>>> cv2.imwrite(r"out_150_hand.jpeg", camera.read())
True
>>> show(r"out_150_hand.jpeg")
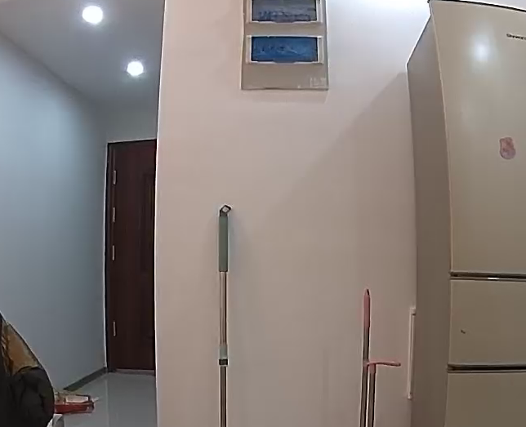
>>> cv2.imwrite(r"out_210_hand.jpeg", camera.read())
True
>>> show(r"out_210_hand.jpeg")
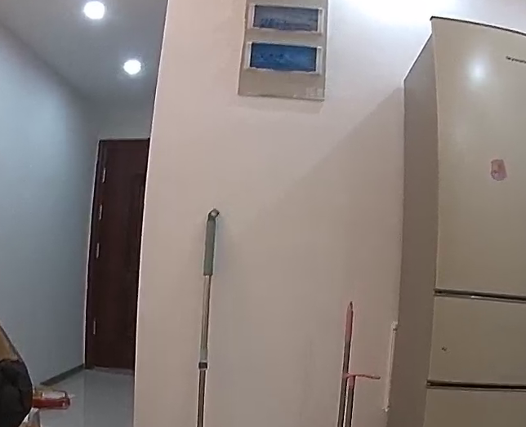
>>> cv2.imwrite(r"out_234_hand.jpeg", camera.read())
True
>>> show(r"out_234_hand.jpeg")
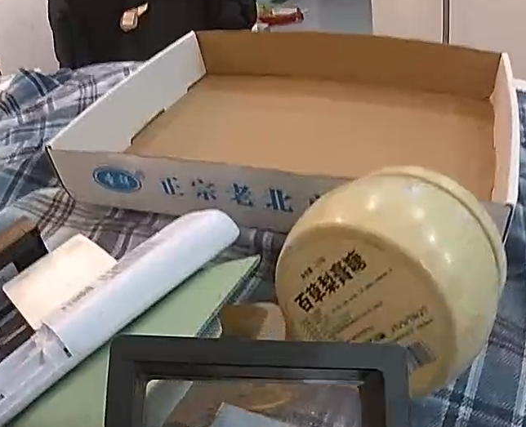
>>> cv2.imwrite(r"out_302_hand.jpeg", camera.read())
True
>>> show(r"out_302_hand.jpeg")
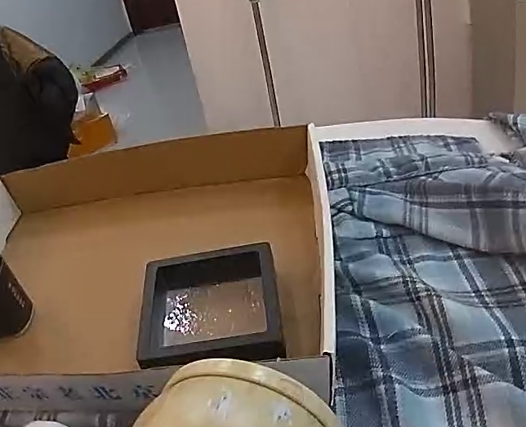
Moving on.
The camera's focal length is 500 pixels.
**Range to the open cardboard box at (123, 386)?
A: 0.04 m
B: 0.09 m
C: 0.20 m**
C

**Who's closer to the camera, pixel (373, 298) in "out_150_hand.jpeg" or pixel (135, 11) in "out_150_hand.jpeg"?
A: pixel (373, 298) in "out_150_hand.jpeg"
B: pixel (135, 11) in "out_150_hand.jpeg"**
A

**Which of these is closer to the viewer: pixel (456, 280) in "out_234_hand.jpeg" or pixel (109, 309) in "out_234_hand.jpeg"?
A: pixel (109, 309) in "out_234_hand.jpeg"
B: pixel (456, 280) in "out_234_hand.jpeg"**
B

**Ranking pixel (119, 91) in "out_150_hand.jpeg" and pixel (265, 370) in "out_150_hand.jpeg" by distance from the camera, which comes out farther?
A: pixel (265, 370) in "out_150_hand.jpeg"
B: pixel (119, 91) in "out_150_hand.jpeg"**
B

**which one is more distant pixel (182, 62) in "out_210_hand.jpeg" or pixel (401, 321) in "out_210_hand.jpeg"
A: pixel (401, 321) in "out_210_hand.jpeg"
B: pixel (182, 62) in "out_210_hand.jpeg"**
B

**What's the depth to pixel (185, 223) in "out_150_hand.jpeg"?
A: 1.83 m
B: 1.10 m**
A

